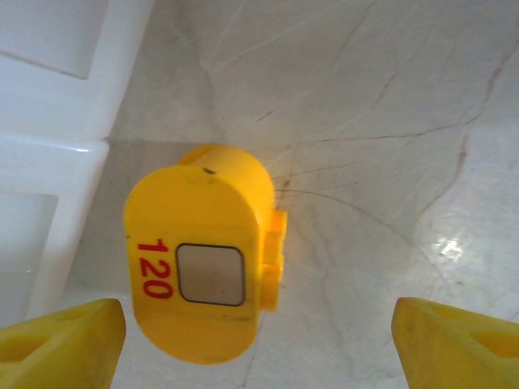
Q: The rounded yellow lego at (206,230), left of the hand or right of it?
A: left
